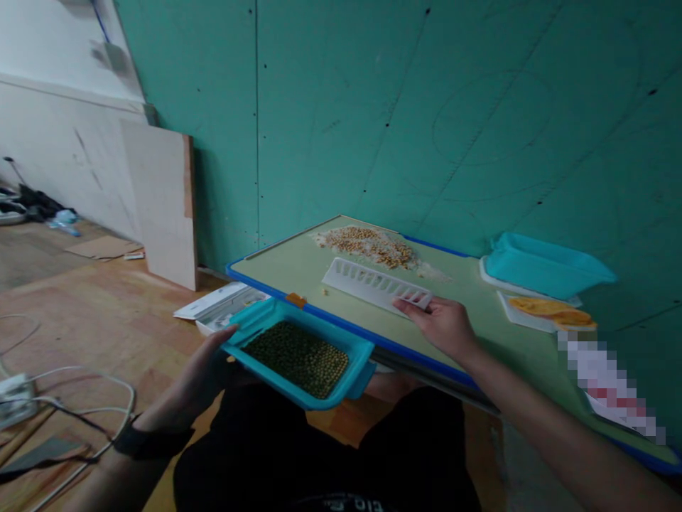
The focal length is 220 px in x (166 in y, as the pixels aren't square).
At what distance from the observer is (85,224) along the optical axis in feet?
5.62

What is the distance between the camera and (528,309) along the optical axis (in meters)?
0.43

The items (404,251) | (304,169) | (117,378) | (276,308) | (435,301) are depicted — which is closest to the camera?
(435,301)

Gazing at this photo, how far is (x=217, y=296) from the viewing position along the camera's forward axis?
3.709 ft

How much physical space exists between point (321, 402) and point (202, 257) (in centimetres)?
140.6

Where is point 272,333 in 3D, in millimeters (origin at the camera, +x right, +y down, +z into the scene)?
(-122, 185, 403)

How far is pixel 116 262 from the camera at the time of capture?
53.80 inches

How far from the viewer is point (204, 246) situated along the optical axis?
1274 mm

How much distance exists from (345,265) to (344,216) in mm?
452

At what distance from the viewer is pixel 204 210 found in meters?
1.07

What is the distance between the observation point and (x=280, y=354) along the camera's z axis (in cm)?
36.9

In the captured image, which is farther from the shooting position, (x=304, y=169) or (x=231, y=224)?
(x=231, y=224)

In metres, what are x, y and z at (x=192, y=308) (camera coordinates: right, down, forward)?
(-0.702, 0.326, 1.058)

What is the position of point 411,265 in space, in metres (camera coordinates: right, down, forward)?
(0.164, 0.030, 0.510)

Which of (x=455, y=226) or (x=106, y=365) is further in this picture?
(x=106, y=365)

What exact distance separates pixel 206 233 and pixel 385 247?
104.7 centimetres

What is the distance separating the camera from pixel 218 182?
905mm

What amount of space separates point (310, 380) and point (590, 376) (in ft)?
1.38

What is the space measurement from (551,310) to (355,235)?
0.45 metres

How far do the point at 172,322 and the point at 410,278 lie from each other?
1.17 m

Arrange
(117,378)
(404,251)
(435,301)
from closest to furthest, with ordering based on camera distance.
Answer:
(435,301) < (404,251) < (117,378)

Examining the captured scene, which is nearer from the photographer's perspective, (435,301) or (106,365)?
(435,301)

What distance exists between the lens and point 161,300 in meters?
1.17
